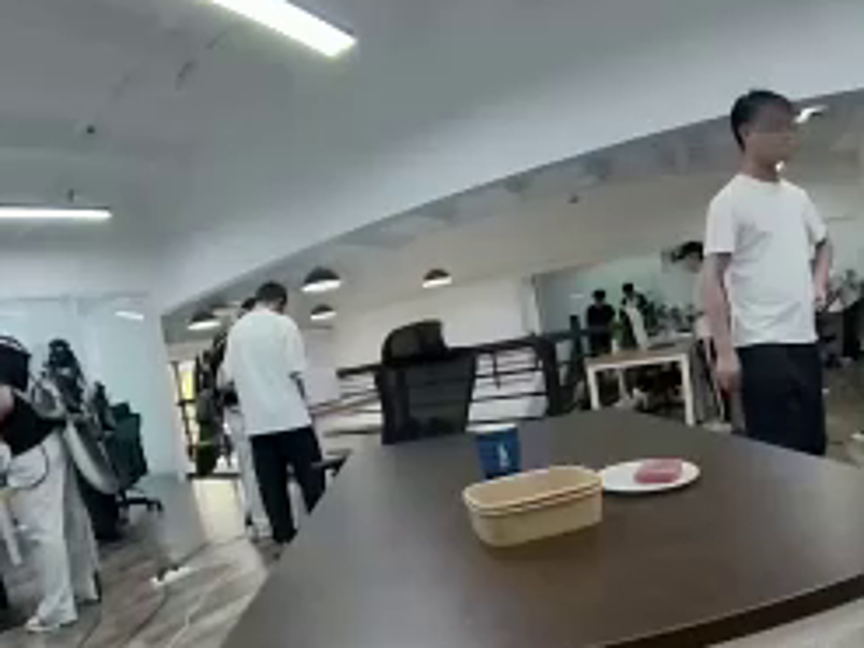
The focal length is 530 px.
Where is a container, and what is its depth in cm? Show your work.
Location: (547, 502)
Endpoints: (475, 519), (601, 490)
Size in pixels = √((601 - 475)² + (519 - 490)²) = 129 px
Real size ≈ 16.5 cm
Depth = focal length · real size / size in pixels = 530 · 16.5 / 129 = 67.8 cm
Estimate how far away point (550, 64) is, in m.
3.177
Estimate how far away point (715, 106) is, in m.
2.730
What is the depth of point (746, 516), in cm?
54.9
